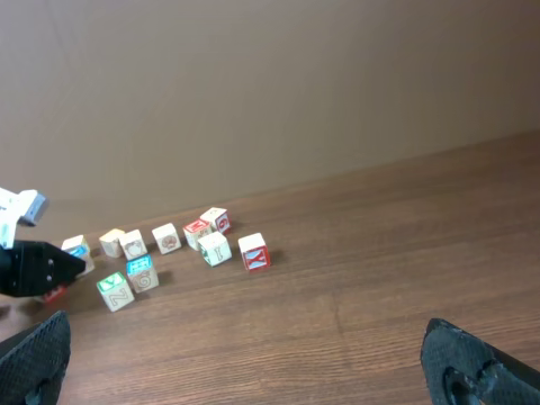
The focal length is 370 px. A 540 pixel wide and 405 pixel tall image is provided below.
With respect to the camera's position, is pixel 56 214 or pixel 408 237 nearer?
pixel 408 237

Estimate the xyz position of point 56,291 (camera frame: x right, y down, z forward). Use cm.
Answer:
(-28.8, 12.1, 47.1)

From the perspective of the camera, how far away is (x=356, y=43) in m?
0.557

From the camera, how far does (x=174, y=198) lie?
0.635 meters

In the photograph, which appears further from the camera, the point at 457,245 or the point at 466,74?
the point at 466,74

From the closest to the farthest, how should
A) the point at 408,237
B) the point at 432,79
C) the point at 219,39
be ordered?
the point at 408,237
the point at 219,39
the point at 432,79

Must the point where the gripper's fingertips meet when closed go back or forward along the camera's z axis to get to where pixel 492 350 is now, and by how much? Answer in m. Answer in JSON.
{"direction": "back", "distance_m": 0.018}

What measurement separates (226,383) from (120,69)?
46.4 cm

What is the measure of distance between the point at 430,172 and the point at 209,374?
0.442 meters

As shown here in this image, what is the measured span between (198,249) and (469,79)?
19.68 inches

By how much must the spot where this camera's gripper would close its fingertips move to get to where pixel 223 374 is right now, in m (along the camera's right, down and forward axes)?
(-0.034, 0.114, 0.218)

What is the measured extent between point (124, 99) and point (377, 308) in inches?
18.43

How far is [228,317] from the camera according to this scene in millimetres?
373

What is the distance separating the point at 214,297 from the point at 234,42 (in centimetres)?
36.9

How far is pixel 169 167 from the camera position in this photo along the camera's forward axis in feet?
2.000

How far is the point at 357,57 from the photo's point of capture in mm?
566

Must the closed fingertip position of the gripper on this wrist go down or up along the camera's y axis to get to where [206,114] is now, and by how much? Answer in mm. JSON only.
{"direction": "up", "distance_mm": 176}

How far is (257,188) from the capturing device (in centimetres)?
64.2

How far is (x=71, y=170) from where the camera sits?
1.949 ft

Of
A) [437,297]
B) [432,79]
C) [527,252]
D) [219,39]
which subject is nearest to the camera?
[437,297]

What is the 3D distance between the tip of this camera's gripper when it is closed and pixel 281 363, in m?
0.240

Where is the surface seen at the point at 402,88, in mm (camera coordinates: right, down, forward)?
(209, -182, 592)

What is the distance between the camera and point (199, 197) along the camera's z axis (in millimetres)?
638

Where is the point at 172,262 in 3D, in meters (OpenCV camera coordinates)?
(-0.134, 0.082, 0.491)

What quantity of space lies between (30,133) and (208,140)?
0.943ft

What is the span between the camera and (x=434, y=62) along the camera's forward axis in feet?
1.905

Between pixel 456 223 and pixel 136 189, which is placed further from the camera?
pixel 136 189
